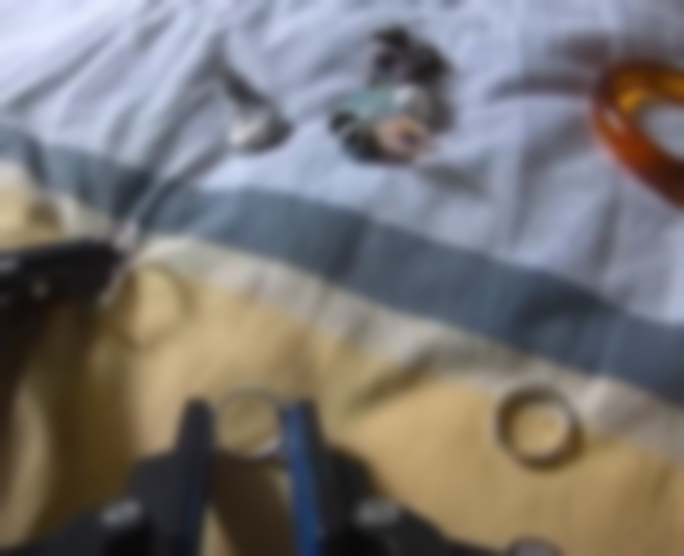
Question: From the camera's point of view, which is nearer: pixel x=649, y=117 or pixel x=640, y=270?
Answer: Pixel x=640, y=270

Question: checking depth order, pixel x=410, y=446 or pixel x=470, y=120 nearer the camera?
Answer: Pixel x=410, y=446

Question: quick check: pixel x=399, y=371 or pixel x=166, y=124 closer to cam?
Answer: Pixel x=399, y=371

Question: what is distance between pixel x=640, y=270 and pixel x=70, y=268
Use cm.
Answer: 17.6 centimeters

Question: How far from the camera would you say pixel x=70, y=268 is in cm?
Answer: 14.7 centimeters

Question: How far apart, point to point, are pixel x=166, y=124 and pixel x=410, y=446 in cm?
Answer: 16.6 centimeters

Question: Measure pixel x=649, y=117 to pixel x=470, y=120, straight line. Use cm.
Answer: 7.7 centimeters

